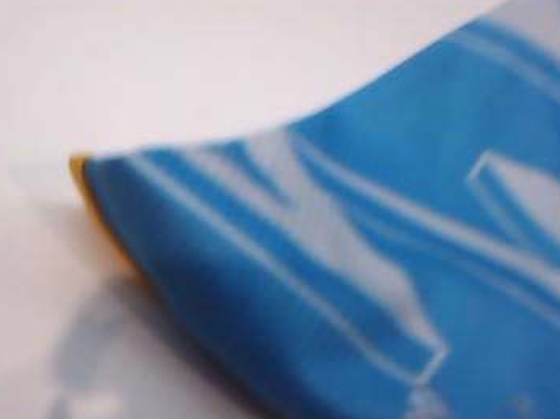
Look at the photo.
> How far away from the viewer does the surface at (399, 158) sit?
[a] 0.219 meters
[b] 0.375 meters
[c] 0.075 meters
[d] 0.128 meters
a
> What's the camera depth reading for the surface at (351, 50)?
[a] 0.053 meters
[b] 0.025 meters
[c] 0.232 meters
[d] 0.111 meters
c
> Checking: how far is the surface at (149, 139) from my camera right now?
[a] 0.129 meters
[b] 0.208 meters
b
> depth of the surface at (24, 109)
[a] 0.205 meters
[b] 0.432 meters
a
> Estimate the camera's range to the surface at (136, 104).
[a] 0.212 meters
[b] 0.113 meters
a
> Give me the depth of the surface at (115, 376).
[a] 0.323 meters
[b] 0.183 meters
b
> What is the true 3D distance from the surface at (24, 109) to the surface at (136, 104)?
[a] 0.064 meters
[b] 0.032 meters
b
